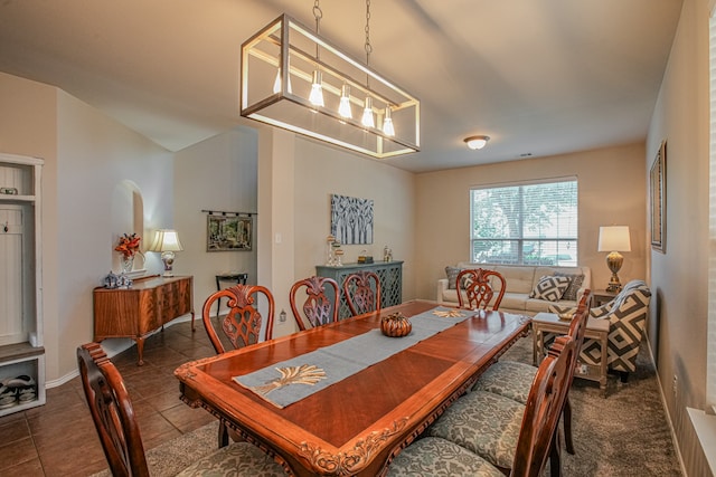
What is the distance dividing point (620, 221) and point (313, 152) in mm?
4427

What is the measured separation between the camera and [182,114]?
3521mm

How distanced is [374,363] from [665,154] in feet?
9.33

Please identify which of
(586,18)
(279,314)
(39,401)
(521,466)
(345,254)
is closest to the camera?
(521,466)

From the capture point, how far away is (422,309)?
272cm

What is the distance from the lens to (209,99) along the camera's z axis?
3.13m

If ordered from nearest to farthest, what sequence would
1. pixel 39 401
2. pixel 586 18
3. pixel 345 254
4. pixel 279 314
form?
pixel 586 18 → pixel 39 401 → pixel 279 314 → pixel 345 254

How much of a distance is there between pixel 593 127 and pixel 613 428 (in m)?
3.29

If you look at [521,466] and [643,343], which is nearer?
[521,466]

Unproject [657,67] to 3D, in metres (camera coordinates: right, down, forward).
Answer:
(2.27, -1.30, 2.61)

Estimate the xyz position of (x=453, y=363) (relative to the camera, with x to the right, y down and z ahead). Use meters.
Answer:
(0.43, 0.57, 1.55)

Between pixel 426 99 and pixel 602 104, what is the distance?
1.74m

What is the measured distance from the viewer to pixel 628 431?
2225mm

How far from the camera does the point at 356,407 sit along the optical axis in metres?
1.15

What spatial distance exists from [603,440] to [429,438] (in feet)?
4.90

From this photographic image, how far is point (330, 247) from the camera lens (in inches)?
191

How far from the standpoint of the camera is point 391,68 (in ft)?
8.46

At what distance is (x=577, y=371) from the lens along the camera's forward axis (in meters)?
2.94

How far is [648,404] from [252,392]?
2957mm

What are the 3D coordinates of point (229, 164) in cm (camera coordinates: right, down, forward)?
(-213, -123, 571)

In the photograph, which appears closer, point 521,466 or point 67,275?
point 521,466

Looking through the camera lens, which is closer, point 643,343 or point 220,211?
point 643,343

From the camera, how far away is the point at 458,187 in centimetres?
632
